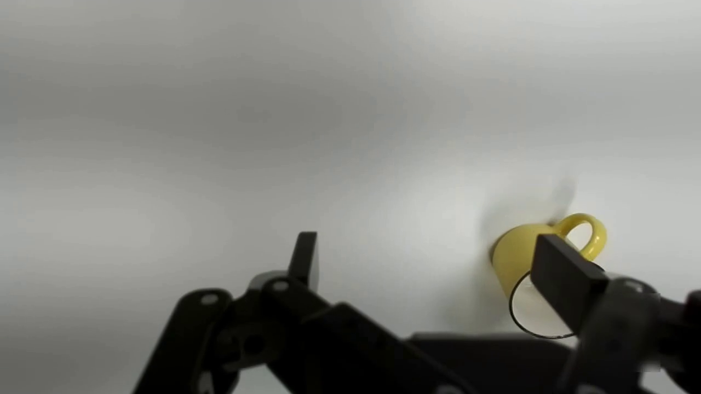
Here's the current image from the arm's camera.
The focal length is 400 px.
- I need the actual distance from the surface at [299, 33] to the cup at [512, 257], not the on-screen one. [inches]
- Just about 11.9 inches.
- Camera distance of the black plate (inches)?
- There isn't a black plate in this view.
